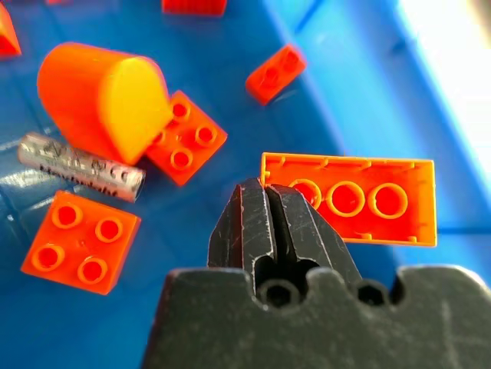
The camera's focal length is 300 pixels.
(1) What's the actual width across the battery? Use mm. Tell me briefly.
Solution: That'd be about 13mm.
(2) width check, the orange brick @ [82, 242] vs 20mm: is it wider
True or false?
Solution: true
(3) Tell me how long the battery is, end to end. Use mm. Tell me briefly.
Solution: I'd put the battery at 50mm.
